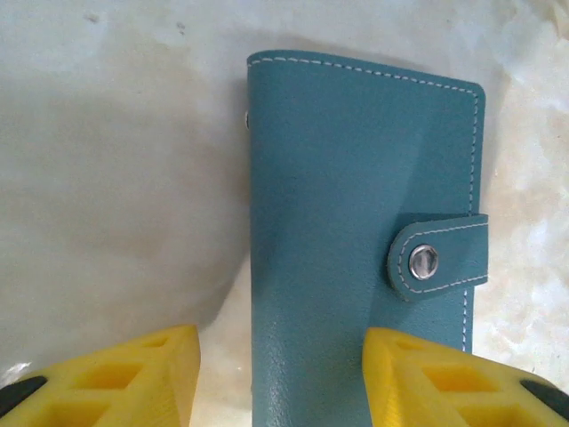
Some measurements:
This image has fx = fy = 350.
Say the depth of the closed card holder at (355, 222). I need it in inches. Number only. 3.6
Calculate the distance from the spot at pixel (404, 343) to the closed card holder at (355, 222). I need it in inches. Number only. 1.2
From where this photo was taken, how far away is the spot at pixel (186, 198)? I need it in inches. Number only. 3.7
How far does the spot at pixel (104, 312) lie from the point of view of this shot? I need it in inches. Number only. 3.5
